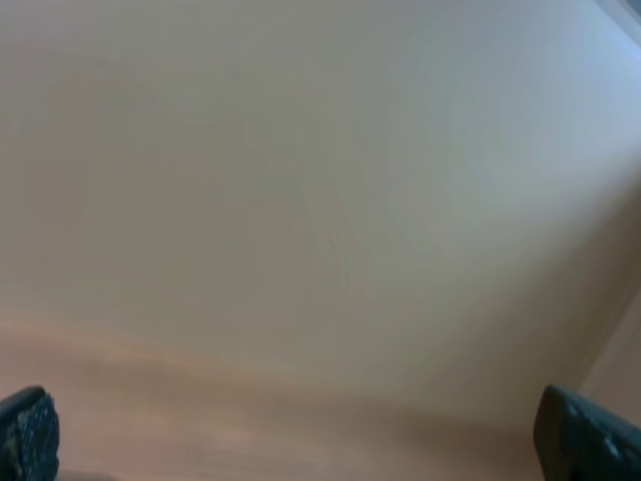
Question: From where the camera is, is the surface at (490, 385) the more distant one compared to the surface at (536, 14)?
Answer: Yes

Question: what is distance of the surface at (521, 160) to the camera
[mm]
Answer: 779 millimetres

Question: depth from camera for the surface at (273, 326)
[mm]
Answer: 711 millimetres

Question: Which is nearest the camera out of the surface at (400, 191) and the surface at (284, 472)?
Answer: The surface at (284, 472)

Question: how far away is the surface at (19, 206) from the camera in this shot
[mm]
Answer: 527 millimetres

